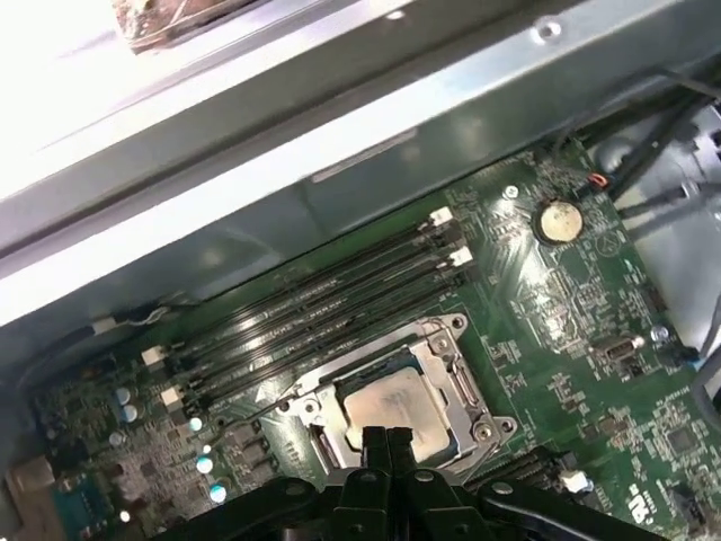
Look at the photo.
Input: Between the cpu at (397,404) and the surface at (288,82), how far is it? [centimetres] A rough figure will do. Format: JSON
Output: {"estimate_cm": 17}
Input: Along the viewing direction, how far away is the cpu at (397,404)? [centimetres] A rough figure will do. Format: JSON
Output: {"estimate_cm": 21}
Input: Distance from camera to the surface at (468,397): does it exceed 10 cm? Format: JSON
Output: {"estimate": true}
